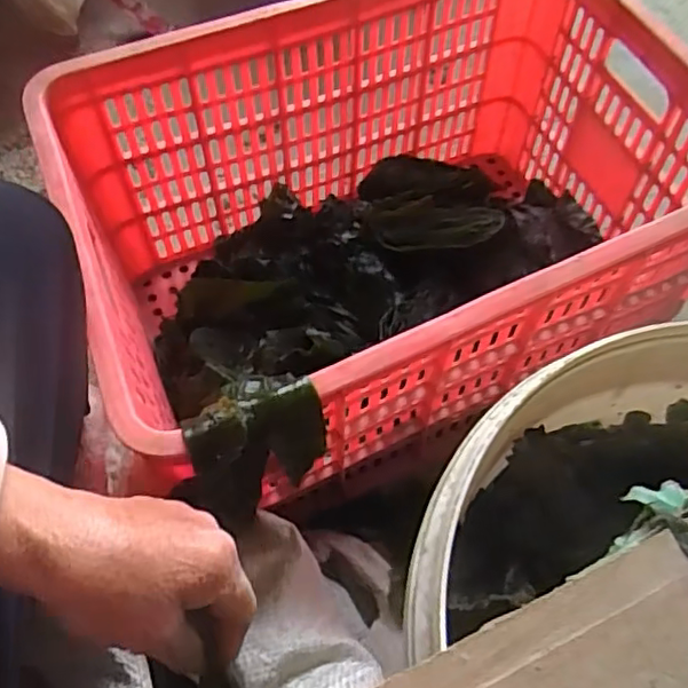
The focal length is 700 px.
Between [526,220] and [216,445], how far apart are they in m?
0.465

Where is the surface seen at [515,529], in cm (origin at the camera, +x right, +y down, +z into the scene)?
(9.0, 9.7, 37.7)

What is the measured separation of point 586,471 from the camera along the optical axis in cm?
39.1

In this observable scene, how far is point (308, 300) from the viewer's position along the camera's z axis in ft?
2.379

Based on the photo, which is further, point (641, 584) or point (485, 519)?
point (485, 519)

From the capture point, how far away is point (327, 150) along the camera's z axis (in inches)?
30.30

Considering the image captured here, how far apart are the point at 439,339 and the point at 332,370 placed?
2.84 inches

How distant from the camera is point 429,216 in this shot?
0.726 meters

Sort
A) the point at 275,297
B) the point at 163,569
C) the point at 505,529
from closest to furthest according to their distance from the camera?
the point at 163,569, the point at 505,529, the point at 275,297

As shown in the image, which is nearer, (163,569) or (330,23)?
(163,569)

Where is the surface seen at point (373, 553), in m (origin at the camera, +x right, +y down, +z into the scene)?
(0.027, 0.188, 0.646)

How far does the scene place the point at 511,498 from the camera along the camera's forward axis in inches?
15.39

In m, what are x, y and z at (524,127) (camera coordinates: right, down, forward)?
(0.225, -0.270, 0.860)

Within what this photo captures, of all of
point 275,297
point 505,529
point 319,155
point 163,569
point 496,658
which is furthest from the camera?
point 319,155

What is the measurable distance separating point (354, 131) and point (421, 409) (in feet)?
1.105

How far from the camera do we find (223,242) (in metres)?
0.807

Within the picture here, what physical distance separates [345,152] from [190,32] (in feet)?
0.808

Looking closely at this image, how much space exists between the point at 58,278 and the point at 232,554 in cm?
20.7

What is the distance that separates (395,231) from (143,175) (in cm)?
26.2

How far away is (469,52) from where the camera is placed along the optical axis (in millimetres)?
748

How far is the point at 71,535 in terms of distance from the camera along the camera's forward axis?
285mm

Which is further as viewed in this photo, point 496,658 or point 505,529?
point 505,529

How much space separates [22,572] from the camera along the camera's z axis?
10.84 inches
